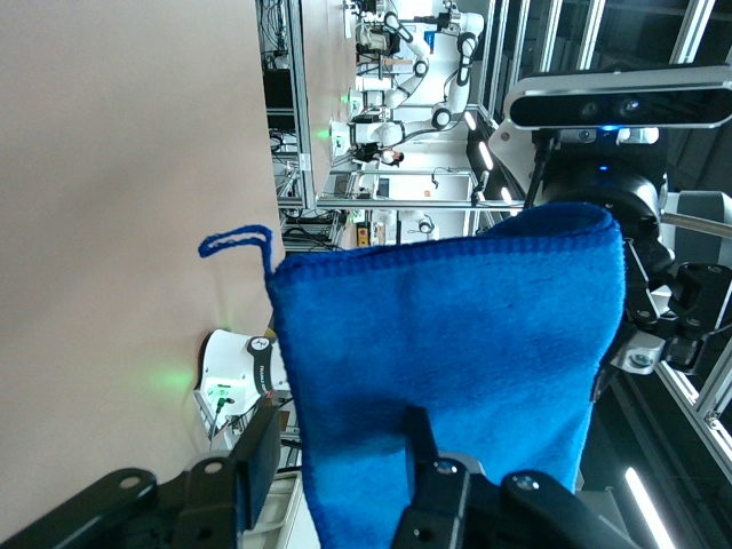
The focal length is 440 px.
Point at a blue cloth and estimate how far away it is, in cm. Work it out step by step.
Location: (486, 331)
Opposite edges: (297, 410), (606, 348)
Span in the image = √((606 − 297)² + (410 − 348)²) = 315 px
True span ≈ 11.2 cm
Distance = focal length × true span / span in the image = 440 × 11.2 / 315 = 15.6 cm
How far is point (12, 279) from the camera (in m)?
0.457
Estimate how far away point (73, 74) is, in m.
0.539
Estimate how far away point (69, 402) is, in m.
0.540
